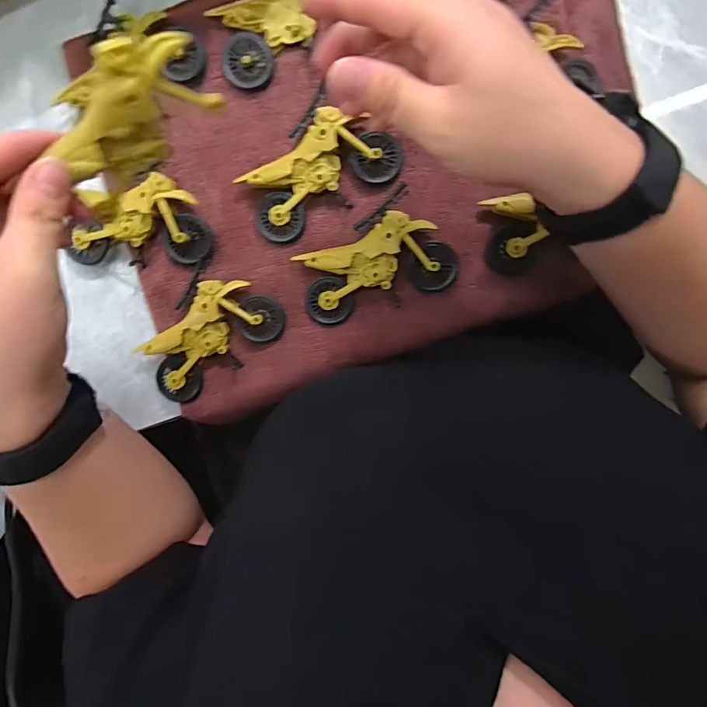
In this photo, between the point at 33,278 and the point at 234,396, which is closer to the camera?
the point at 33,278

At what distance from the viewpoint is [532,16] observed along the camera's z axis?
30.6 centimetres

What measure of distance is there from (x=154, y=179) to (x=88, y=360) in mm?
159

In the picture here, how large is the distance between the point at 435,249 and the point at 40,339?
0.257 metres

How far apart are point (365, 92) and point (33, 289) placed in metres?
0.171

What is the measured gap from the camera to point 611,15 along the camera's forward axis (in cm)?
31.8

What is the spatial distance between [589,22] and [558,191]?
0.747 feet

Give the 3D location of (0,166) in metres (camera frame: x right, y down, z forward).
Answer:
(-0.158, -0.084, 0.197)

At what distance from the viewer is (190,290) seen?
1.129ft

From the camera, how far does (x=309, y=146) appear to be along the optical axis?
1.054ft

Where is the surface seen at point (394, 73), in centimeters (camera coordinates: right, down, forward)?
(1.8, -12.0, 18.9)

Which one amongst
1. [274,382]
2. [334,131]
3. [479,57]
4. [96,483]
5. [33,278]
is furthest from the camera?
[274,382]

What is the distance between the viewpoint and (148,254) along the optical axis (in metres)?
0.355

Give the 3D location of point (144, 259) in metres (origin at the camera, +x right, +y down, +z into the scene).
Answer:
(-0.168, -0.076, 0.354)

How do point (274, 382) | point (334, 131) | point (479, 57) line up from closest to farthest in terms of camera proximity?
point (479, 57), point (334, 131), point (274, 382)

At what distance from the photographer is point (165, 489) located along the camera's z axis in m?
0.311

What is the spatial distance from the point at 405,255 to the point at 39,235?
23.1 cm

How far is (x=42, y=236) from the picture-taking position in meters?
0.198

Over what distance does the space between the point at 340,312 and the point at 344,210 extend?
7.9 centimetres

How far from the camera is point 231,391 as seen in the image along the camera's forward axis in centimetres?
35.7

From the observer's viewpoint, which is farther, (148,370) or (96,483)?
(148,370)

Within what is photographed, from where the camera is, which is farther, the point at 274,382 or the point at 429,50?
the point at 274,382

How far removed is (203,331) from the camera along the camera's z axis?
345mm
